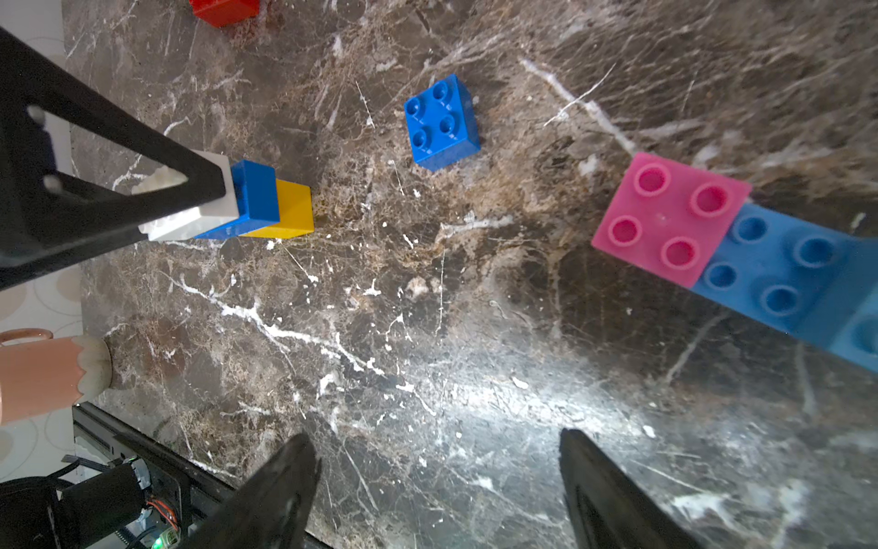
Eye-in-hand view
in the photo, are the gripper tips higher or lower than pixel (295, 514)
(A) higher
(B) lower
A
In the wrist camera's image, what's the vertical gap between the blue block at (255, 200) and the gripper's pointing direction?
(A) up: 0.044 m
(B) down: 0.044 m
A
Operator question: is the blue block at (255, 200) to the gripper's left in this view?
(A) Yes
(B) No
A
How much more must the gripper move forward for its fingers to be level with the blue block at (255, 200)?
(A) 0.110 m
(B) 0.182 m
A
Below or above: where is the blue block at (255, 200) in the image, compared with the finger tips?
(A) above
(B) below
A
